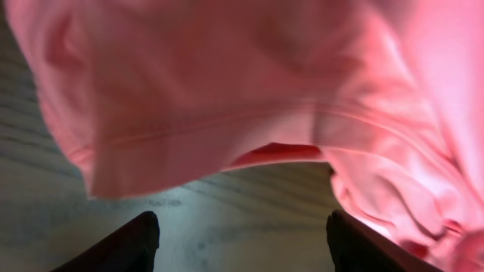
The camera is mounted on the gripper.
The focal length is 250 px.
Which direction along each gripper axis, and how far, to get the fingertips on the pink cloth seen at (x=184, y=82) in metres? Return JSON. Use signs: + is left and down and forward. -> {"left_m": 0.026, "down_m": -0.045, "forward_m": 0.039}
